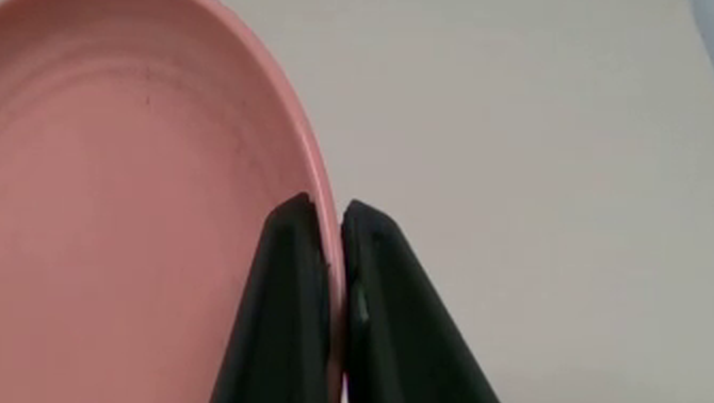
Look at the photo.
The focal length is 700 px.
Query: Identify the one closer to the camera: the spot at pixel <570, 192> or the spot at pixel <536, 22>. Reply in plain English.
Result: The closer one is the spot at pixel <570, 192>.
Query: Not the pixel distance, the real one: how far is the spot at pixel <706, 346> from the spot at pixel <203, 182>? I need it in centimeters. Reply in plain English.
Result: 29.3 cm or so.
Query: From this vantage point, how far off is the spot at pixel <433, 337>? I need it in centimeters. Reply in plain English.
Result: It's about 9.1 cm away.
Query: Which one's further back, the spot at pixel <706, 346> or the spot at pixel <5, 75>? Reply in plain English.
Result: The spot at pixel <706, 346>, it's more distant.
